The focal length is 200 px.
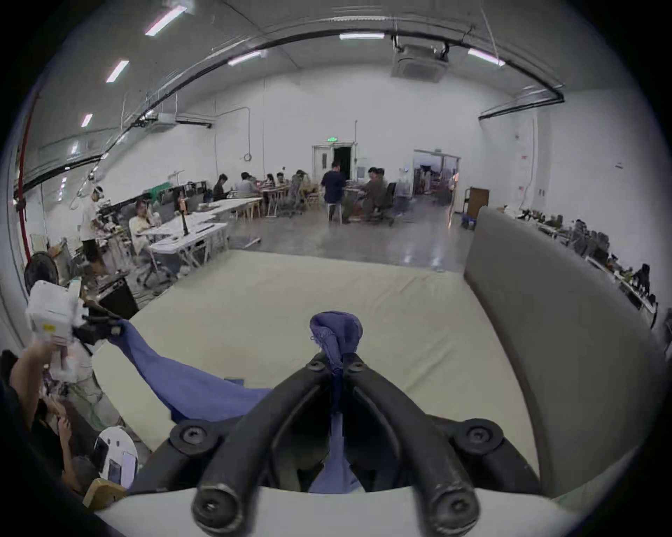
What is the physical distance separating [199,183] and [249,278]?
9.165 m

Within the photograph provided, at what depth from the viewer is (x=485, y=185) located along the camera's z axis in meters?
5.325

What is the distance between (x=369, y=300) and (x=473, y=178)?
713.4cm

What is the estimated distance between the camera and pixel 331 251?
2983 millimetres

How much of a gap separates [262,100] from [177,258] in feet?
23.075

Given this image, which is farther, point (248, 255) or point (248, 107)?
point (248, 107)

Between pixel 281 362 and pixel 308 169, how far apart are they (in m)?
7.035

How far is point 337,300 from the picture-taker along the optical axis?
102.3 centimetres

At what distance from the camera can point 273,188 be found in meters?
4.730

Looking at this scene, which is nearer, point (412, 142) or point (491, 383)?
point (491, 383)

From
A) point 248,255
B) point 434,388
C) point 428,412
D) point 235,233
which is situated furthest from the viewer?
point 235,233

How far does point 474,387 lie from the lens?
519 mm

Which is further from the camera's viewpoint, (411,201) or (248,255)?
(411,201)

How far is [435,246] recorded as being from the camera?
326.0 centimetres

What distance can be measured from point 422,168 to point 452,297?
247.45 inches

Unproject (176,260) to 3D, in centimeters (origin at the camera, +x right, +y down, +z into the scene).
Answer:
(-215.2, -11.7, 213.6)

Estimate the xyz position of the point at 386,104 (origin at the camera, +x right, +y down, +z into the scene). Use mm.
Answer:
(1644, -5392, 4922)

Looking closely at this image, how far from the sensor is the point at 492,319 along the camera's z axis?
31.49 inches

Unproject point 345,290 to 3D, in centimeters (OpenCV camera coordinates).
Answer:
(5.2, 12.2, 110.6)

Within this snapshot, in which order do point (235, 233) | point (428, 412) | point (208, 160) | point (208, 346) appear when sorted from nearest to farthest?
point (428, 412)
point (208, 346)
point (235, 233)
point (208, 160)

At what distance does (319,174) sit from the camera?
6503 millimetres

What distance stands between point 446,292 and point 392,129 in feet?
21.147

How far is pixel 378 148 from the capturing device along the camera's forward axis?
5721 mm
